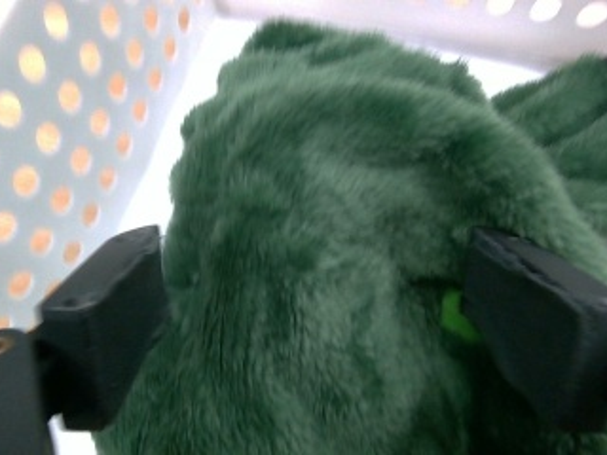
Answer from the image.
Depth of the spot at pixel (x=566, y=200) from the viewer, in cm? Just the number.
7.8
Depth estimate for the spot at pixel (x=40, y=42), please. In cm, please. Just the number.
11.0
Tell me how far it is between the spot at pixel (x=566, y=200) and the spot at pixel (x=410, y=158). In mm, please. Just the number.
32
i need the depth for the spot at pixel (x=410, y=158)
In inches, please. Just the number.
3.8
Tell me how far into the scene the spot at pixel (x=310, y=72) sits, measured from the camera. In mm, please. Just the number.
106
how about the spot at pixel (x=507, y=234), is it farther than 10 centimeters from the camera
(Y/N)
N
